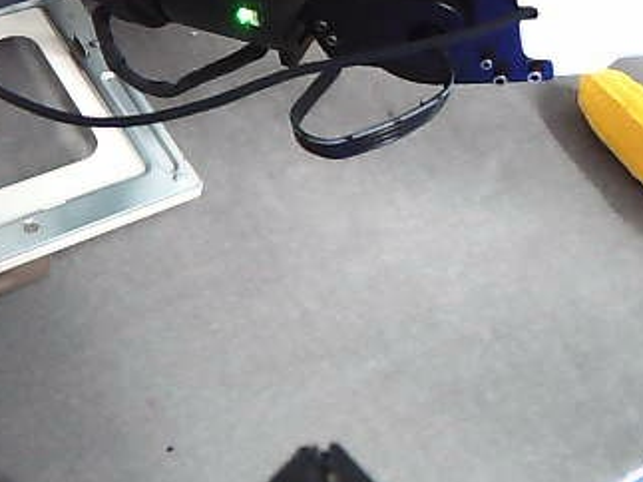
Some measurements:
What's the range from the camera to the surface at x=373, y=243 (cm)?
52.3
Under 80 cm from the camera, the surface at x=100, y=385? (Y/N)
Y
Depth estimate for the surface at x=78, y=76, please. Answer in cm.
48.5
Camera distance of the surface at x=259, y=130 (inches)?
21.4
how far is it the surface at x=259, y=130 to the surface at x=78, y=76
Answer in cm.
11.1
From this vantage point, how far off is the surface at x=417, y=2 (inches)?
12.6
